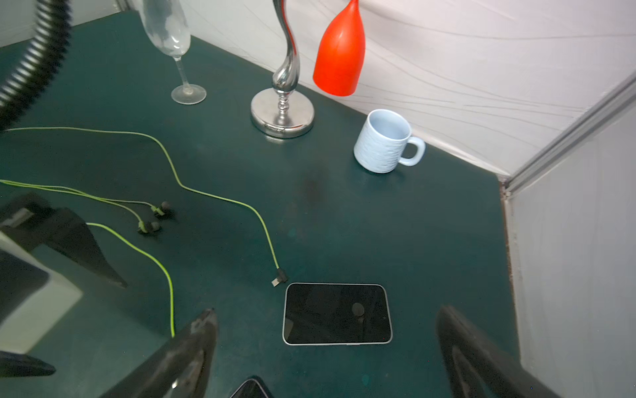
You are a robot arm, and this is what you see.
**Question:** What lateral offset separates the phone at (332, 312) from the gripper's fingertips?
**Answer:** right by 1.1 centimeters

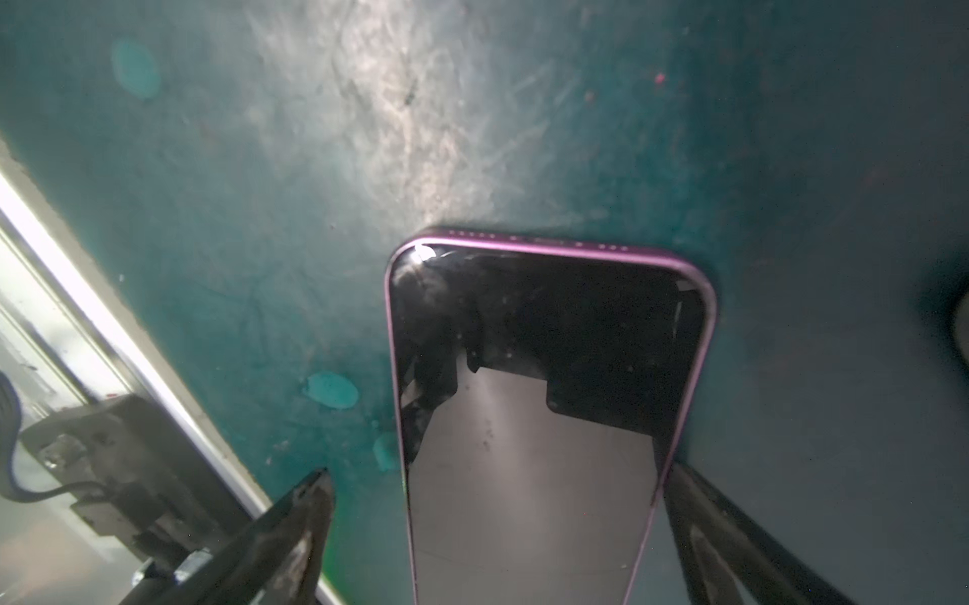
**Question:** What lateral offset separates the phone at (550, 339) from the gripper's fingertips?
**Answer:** right by 1.3 centimeters

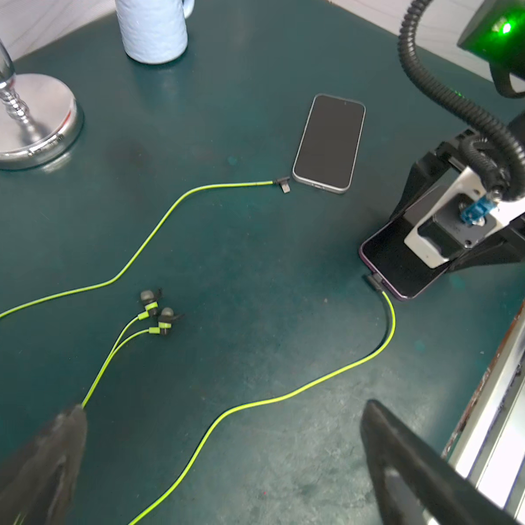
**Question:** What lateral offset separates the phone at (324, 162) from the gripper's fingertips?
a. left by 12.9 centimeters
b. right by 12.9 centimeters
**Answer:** b. right by 12.9 centimeters

